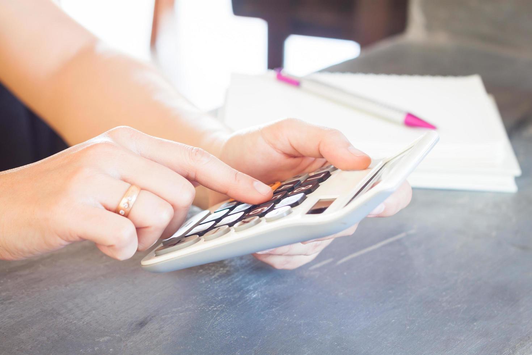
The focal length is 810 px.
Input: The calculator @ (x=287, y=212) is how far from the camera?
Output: 0.394 m
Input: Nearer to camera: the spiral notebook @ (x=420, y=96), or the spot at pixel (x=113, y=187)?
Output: The spot at pixel (x=113, y=187)
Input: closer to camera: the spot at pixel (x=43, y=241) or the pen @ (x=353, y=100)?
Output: The spot at pixel (x=43, y=241)
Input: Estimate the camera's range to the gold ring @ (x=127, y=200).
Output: 0.416 m
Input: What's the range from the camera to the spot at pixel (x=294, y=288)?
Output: 0.445 m
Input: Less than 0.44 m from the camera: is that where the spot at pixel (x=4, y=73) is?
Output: No
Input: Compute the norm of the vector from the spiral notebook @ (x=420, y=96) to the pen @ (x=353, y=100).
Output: 0.067 m
